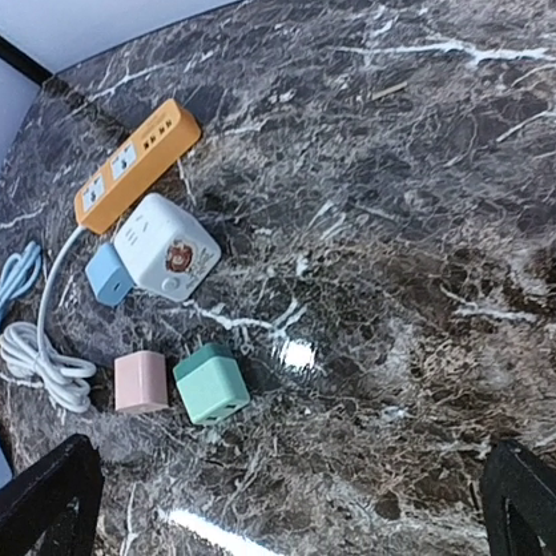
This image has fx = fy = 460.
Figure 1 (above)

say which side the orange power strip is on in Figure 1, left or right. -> left
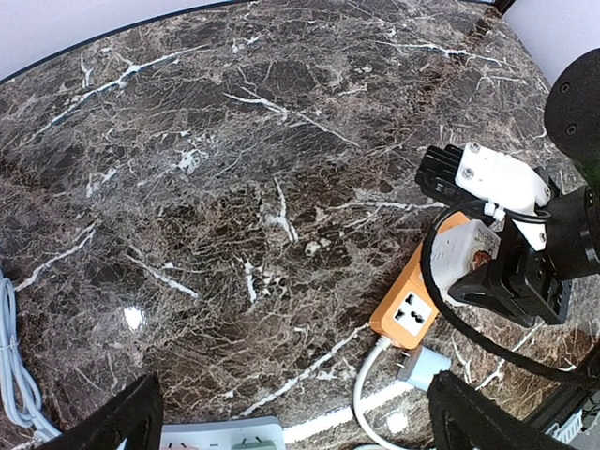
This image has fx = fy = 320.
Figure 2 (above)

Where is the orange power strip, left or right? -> right
